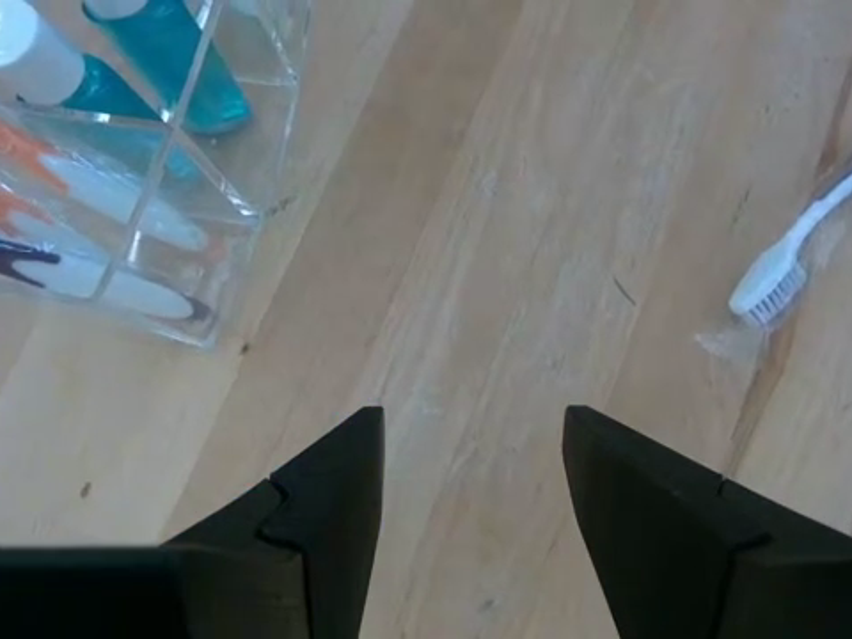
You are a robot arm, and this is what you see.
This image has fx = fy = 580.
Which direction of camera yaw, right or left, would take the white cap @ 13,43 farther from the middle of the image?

right

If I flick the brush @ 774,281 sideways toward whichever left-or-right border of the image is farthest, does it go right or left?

left

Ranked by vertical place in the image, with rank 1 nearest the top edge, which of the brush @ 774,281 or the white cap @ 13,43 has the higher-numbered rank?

the brush

